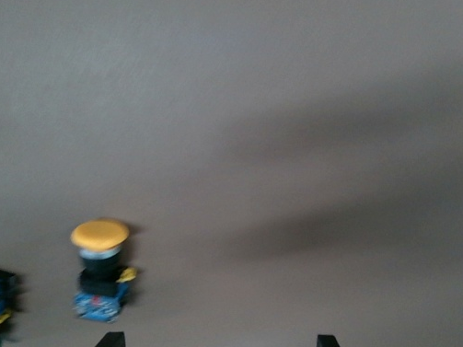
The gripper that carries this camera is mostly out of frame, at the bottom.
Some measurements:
**Question:** How far should the end effector advance along its axis to be level with the yellow button?
a. 3 inches
b. 4 inches
c. 2 inches
d. 1 inch
**Answer:** b. 4 inches

**Question:** What is the lateral distance, with direction, from the gripper tips to the yellow button?
a. right 4 inches
b. left 4 inches
**Answer:** b. left 4 inches

**Question:** According to the camera on the gripper, do we move up or down to point at the yellow button?
a. up
b. down
**Answer:** a. up

